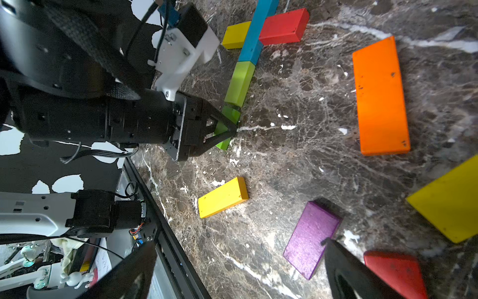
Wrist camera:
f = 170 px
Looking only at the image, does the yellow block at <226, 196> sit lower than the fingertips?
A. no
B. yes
A. no

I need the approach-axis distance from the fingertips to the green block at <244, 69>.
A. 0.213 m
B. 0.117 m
A. 0.213 m

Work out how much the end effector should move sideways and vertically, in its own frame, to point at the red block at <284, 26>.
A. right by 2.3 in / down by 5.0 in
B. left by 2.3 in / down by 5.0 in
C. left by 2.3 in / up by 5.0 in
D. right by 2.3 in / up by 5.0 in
D. right by 2.3 in / up by 5.0 in

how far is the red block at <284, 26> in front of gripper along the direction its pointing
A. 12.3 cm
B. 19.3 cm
B. 19.3 cm

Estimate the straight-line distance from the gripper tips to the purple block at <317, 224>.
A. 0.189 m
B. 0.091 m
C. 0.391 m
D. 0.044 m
B. 0.091 m

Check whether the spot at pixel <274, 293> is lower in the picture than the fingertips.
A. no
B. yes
B. yes

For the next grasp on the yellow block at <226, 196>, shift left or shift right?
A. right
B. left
B. left

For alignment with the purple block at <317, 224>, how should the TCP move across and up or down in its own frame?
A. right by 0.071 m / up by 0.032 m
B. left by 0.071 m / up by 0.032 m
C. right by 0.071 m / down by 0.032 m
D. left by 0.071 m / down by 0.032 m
C. right by 0.071 m / down by 0.032 m

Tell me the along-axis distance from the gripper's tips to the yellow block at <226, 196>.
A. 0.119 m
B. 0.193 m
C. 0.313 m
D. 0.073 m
A. 0.119 m

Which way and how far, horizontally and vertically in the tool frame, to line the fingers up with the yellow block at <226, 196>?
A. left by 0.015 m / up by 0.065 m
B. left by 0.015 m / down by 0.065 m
B. left by 0.015 m / down by 0.065 m

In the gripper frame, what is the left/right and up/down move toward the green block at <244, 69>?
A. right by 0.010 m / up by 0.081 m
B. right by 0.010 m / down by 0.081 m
A. right by 0.010 m / up by 0.081 m

